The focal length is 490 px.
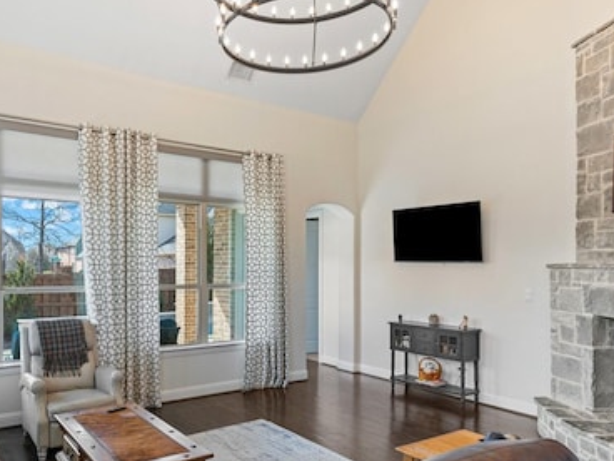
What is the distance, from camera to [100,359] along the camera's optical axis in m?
4.44

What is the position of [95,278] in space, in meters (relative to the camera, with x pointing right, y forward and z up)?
(-2.07, 4.50, -0.47)

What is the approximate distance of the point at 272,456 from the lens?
3.78m

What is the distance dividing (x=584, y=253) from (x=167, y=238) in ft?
13.4

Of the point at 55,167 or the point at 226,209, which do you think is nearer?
the point at 55,167

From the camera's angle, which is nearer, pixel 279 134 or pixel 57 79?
pixel 57 79

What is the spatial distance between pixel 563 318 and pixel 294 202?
10.3 ft

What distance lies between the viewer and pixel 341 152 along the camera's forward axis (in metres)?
6.89

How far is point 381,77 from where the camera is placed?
6629 mm

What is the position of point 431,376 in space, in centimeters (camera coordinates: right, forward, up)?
(135, 567, -165)

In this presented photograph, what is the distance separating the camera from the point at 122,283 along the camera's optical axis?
4665 mm

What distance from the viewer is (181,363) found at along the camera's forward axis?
5324mm

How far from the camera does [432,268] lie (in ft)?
19.8

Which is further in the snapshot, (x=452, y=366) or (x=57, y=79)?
(x=452, y=366)

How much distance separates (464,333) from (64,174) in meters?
4.46

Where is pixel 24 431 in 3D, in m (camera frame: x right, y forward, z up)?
(-2.53, 3.94, -1.80)

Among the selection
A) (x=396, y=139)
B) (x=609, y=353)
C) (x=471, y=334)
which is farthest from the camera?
(x=396, y=139)

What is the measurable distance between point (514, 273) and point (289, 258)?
8.14 ft

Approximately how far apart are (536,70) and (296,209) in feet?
9.47

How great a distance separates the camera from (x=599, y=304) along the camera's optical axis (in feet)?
13.9

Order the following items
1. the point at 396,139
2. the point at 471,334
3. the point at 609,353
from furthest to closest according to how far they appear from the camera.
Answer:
1. the point at 396,139
2. the point at 471,334
3. the point at 609,353

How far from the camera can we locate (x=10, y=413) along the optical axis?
4128 mm

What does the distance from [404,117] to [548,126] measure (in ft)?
5.79
